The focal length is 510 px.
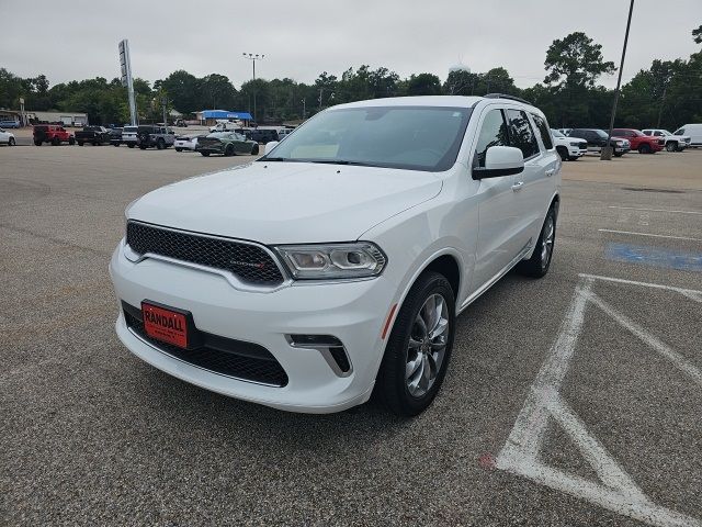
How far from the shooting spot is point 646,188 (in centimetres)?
1519

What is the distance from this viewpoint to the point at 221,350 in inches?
93.2

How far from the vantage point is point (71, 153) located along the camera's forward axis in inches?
1148

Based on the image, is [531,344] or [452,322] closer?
[452,322]

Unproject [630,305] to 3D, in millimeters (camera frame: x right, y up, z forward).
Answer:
(2593, -392, 4707)

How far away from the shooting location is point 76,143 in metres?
42.4

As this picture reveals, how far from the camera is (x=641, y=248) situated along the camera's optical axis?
23.3 ft

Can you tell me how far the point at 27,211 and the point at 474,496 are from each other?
9.59 metres

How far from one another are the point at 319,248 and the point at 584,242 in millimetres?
6320

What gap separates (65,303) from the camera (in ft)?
14.6

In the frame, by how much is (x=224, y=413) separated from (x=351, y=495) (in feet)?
3.05

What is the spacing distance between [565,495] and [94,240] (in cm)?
646

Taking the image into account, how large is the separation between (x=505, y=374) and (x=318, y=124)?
2468 mm

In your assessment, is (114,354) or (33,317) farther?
(33,317)

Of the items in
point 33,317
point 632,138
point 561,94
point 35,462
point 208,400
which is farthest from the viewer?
point 561,94

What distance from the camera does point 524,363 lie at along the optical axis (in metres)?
3.49

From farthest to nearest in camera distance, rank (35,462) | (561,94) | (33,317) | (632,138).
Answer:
(561,94)
(632,138)
(33,317)
(35,462)

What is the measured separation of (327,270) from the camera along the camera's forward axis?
7.41 ft

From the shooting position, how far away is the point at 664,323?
169 inches

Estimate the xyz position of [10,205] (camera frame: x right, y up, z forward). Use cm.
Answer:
(-653, 110, 972)

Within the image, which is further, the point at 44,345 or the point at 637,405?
the point at 44,345

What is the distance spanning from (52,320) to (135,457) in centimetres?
219

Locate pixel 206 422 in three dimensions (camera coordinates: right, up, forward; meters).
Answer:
(-0.78, -0.85, 2.72)
